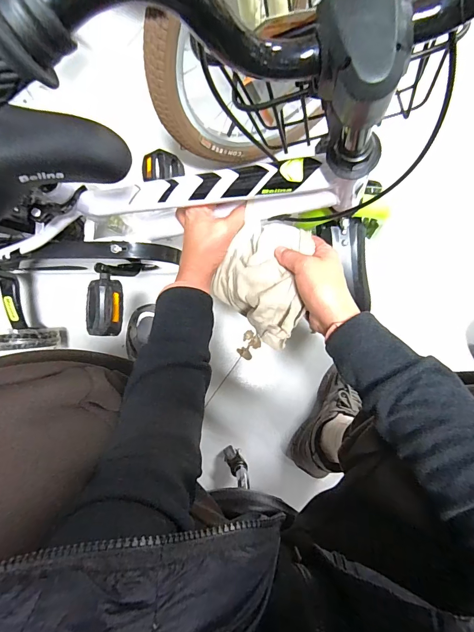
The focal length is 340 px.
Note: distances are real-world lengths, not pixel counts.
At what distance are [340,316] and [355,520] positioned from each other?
0.24 meters

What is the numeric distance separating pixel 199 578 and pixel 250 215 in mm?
348

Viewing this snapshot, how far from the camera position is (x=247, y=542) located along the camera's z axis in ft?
0.62

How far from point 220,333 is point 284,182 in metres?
0.43

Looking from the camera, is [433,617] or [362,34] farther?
[362,34]

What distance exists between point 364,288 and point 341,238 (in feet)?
0.24

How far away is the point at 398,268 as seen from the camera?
39.32 inches

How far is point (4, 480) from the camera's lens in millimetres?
233

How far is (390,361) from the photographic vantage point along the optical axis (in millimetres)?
307

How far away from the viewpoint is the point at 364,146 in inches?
10.76

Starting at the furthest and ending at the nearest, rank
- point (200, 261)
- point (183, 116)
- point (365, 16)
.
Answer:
point (183, 116)
point (200, 261)
point (365, 16)

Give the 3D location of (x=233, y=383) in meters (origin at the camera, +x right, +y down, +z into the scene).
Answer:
(-0.007, 0.144, 0.729)

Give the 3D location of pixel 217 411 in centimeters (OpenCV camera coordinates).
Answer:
(-4.0, 20.1, 72.1)

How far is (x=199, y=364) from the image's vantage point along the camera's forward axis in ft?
1.21

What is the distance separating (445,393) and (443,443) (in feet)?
0.13

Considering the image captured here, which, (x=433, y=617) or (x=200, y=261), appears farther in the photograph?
(x=200, y=261)

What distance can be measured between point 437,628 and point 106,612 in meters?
0.13

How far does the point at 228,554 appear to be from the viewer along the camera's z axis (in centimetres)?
17.8

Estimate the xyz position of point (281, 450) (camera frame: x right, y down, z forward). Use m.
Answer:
(0.093, 0.281, 0.716)

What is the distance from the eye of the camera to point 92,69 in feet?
2.39

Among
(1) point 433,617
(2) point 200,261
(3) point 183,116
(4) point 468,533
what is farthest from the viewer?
(3) point 183,116

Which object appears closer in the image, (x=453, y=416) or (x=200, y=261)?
(x=453, y=416)

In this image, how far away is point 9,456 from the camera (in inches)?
9.32
